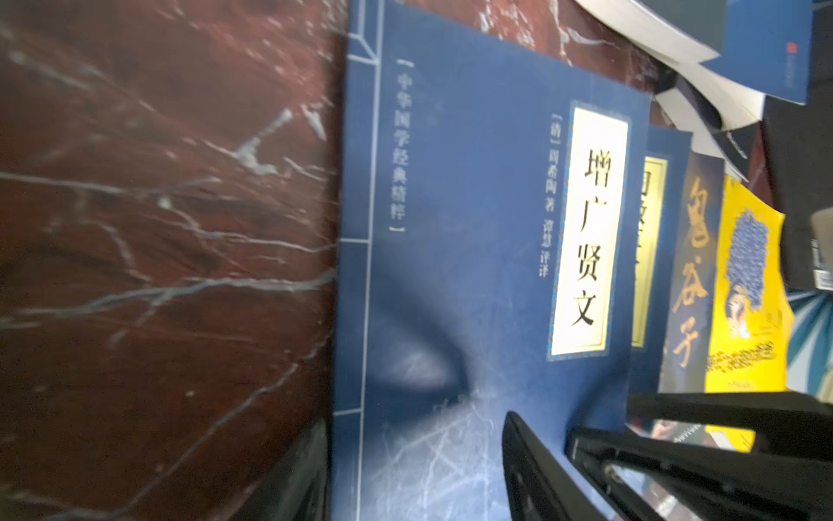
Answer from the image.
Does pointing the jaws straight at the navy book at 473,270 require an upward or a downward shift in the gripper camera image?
up
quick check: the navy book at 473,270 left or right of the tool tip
right
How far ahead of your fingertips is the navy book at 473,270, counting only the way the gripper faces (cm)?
approximately 2.8 centimeters
